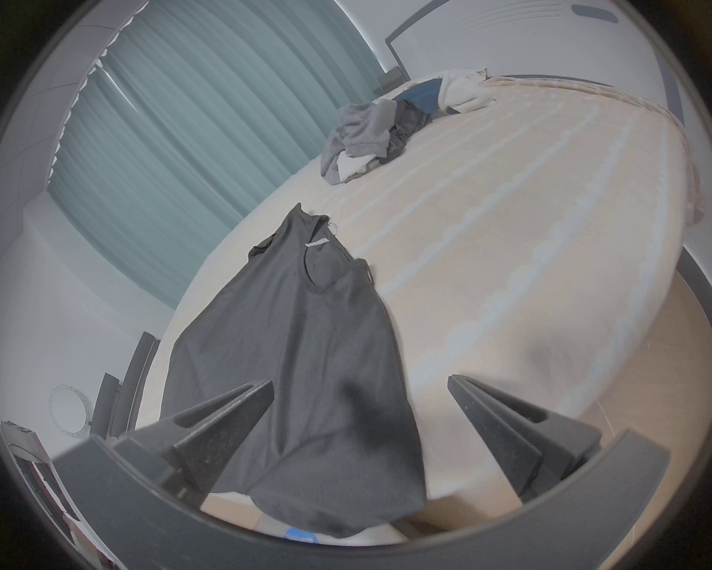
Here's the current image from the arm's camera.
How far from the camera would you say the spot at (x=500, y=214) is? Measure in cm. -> 14.4 cm.
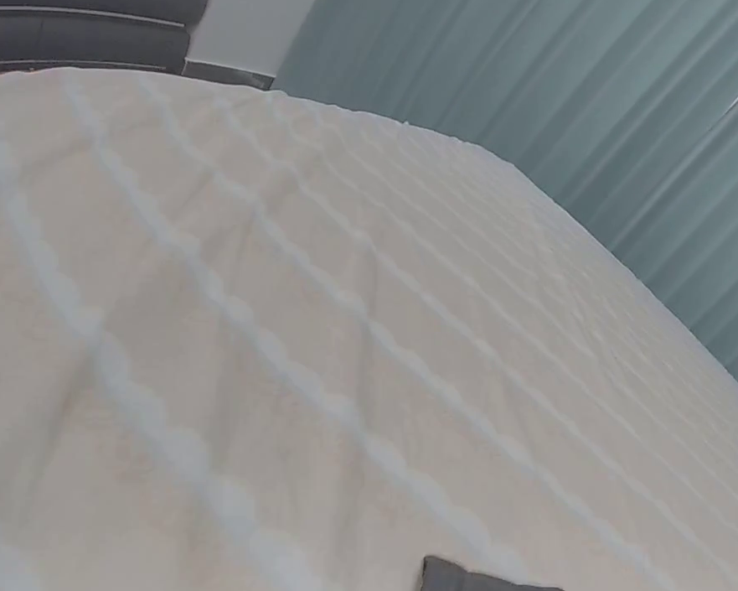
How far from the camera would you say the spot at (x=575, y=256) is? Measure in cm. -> 75.2 cm.
